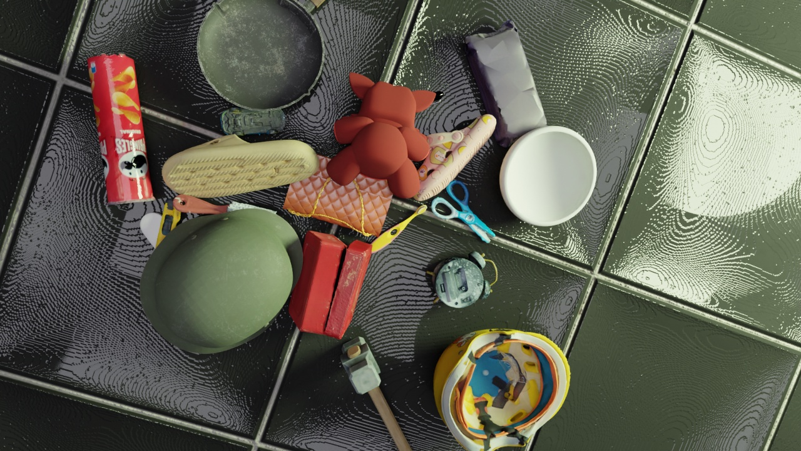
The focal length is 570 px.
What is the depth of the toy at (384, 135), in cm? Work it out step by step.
Opposite edges: (367, 77), (342, 185)
True size parallel to the image plane ≈ 18.4 cm
Size in the image = sqrt((367 - 342)^2 + (185 - 77)^2) = 111 px
Depth = focal length * true size / size in the image = 570 * 18.4 / 111 = 94.5 cm
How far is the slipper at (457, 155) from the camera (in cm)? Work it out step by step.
Opposite edges: (489, 114), (415, 200)
True size parallel to the image plane ≈ 19.8 cm
Size in the image = sqrt((489 - 415)^2 + (200 - 114)^2) = 113 px
Depth = focal length * true size / size in the image = 570 * 19.8 / 113 = 99.9 cm
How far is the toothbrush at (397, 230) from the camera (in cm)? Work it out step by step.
Opposite edges: (370, 251), (427, 206)
True size parallel to the image plane ≈ 12.9 cm
Size in the image = sqrt((427 - 370)^2 + (251 - 206)^2) = 73 px
Depth = focal length * true size / size in the image = 570 * 12.9 / 73 = 100.7 cm
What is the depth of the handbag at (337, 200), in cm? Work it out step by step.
Opposite edges: (290, 184), (387, 213)
True size parallel to the image plane ≈ 17.5 cm
Size in the image = sqrt((387 - 290)^2 + (213 - 184)^2) = 101 px
Depth = focal length * true size / size in the image = 570 * 17.5 / 101 = 98.8 cm
